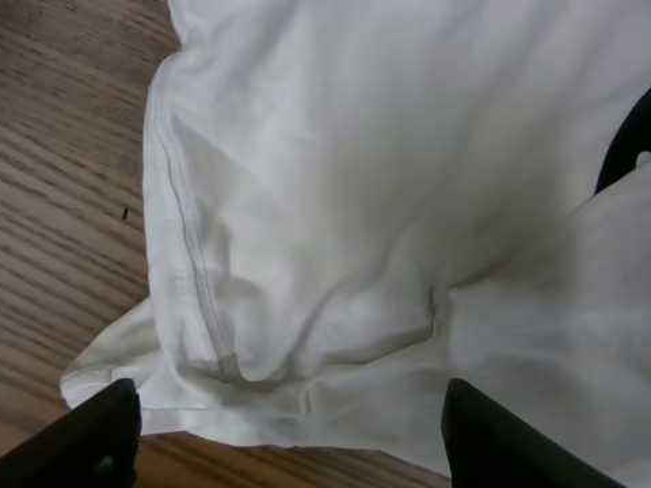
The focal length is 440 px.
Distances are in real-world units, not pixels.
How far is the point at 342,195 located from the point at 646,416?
0.13m

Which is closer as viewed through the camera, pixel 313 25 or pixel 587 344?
pixel 313 25

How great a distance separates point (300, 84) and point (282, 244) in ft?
0.17

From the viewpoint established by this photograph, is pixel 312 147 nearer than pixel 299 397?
Yes

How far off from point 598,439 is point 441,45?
150 millimetres

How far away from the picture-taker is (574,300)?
151 millimetres

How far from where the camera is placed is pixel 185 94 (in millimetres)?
133

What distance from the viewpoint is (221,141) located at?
140 millimetres

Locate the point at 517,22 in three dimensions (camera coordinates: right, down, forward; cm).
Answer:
(5.7, -6.7, 13.6)

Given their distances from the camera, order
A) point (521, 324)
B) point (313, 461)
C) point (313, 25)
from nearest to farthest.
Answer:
point (313, 25) → point (521, 324) → point (313, 461)

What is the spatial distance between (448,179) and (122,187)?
110 millimetres

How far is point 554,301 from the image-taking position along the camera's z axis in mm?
152

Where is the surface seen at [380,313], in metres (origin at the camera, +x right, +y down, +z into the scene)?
(0.020, 0.026, 0.165)

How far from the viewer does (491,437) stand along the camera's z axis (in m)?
0.07

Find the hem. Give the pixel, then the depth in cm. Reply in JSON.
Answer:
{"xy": [186, 271], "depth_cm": 14.8}

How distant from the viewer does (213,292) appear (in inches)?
6.00

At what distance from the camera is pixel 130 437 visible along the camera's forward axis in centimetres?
8.8

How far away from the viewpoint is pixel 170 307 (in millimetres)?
151
